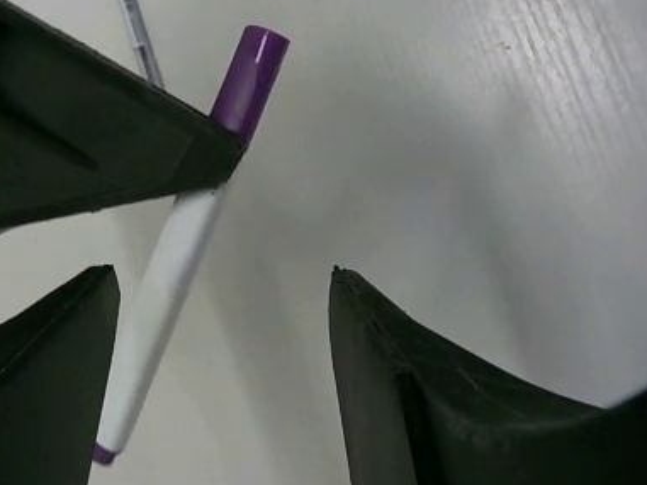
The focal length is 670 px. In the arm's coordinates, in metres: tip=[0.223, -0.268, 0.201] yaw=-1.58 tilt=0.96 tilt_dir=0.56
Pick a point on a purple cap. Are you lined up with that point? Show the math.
Purple cap: at (262, 50)
Spot straight below the gripper: (493, 205)
Offset right in the picture ~ -0.005 m
Offset up in the picture ~ 0.055 m
Picture right, in the arm's axes = (cos(yaw), sin(yaw)) = (cos(-1.58), sin(-1.58)) = (-0.009, -1.000)
Picture up, in the arm's axes = (-sin(yaw), cos(yaw)) = (1.000, -0.009)
Move = offset right * picture right + offset up * picture up = -0.005 * (-0.009, -1.000) + 0.055 * (1.000, -0.009) = (0.055, 0.005) m
New position = tip + move = (0.223, -0.268) + (0.055, 0.005) = (0.278, -0.263) m
Distance to move = sqrt(0.055**2 + 0.005**2) = 0.055 m
Lined up (within 0.02 m)? 0.055 >= 0.02, so no
